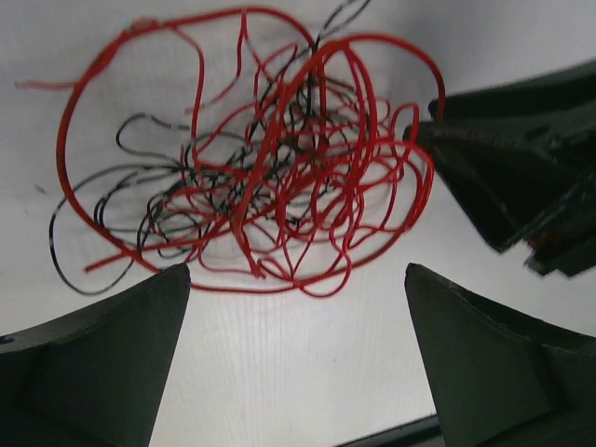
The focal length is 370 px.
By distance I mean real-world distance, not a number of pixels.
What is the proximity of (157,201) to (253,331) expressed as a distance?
111 millimetres

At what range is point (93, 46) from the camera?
0.152m

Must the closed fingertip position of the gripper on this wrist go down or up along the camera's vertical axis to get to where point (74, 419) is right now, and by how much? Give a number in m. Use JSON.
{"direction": "down", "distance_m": 0.022}

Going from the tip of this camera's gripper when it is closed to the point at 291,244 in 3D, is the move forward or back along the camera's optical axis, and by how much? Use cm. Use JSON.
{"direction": "forward", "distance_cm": 7.6}

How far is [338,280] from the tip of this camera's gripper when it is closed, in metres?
0.107

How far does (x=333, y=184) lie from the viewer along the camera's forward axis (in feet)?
0.682

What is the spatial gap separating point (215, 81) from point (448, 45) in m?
0.130

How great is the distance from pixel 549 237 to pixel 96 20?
0.212 meters

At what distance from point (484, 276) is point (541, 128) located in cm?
19.0

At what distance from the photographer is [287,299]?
244 mm

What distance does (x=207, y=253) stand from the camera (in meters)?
0.211

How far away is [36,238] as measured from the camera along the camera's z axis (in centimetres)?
17.8

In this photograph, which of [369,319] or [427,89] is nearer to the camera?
[427,89]

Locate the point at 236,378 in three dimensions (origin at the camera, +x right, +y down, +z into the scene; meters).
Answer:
(-0.046, 0.107, 0.262)

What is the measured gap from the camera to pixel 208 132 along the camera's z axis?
0.181m

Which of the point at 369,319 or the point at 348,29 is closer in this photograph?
the point at 348,29

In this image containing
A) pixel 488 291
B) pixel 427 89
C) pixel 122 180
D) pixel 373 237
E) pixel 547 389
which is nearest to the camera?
pixel 547 389

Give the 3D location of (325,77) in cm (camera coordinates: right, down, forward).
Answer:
(1.3, -7.8, 18.6)

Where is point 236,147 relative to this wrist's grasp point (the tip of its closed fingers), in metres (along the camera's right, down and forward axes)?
(-0.032, -0.059, 0.040)

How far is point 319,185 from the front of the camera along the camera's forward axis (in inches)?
7.86

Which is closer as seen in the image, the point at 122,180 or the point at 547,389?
the point at 547,389

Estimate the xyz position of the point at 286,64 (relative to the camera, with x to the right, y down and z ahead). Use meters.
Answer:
(-0.007, -0.081, 0.179)

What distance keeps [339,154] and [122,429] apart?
15.9 centimetres

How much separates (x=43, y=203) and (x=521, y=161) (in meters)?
0.212

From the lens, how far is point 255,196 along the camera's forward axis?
0.646ft

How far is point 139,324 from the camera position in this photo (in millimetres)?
103

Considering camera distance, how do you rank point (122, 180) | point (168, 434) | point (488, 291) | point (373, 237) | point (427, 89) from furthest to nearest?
point (488, 291)
point (168, 434)
point (373, 237)
point (427, 89)
point (122, 180)
